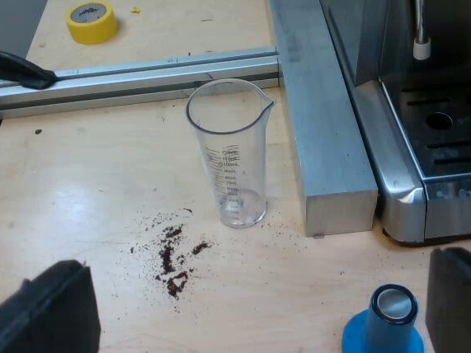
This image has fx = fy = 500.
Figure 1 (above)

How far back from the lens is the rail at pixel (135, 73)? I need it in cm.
52.2
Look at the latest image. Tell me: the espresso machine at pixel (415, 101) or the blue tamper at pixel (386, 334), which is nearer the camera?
blue tamper
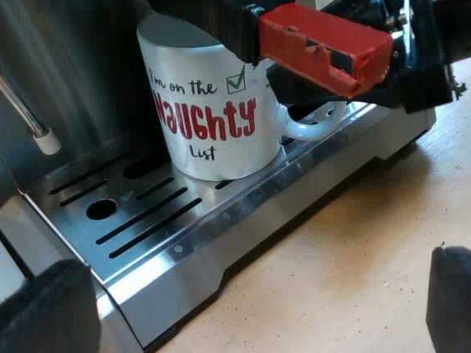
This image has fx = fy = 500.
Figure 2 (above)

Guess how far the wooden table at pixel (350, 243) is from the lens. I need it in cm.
34.8
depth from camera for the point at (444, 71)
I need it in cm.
21.5
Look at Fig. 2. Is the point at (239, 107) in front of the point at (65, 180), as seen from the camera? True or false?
True
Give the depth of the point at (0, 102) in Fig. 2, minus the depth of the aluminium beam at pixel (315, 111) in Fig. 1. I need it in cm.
-9.9
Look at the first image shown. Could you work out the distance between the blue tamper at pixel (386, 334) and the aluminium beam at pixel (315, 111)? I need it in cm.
19.6
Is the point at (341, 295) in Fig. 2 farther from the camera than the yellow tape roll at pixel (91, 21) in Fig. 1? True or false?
False
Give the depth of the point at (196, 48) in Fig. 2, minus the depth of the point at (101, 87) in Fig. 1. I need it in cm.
-24.7
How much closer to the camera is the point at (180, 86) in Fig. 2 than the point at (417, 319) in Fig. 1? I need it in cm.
5.1
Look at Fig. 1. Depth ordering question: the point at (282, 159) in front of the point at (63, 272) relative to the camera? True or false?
False
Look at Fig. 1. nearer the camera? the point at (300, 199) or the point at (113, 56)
point at (300, 199)
